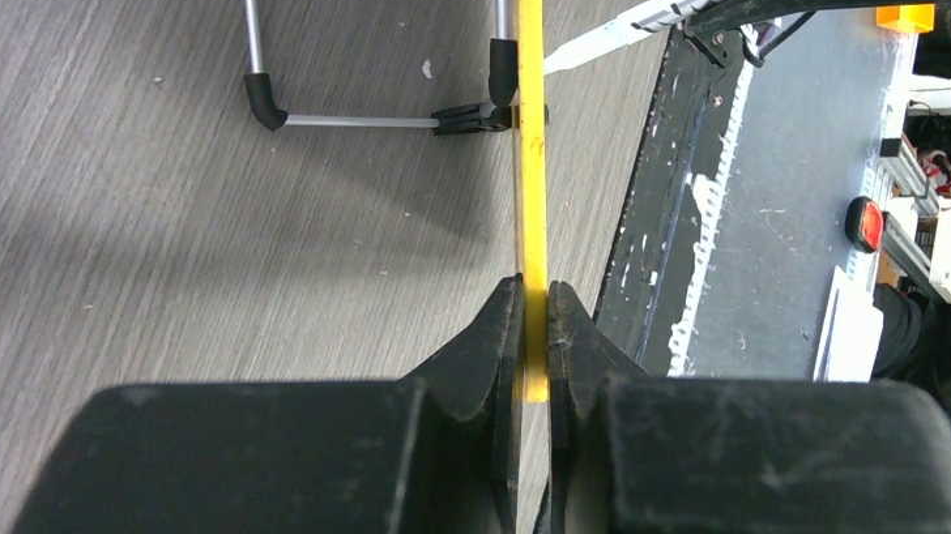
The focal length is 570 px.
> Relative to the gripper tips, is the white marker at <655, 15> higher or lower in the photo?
The white marker at <655, 15> is higher in the photo.
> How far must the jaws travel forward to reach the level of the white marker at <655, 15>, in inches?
It's 3.0 in.
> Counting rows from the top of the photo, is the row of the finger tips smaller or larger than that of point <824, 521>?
The row number is smaller for the finger tips.
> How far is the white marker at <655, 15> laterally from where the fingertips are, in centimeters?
My estimate is 3.7 cm to the right.
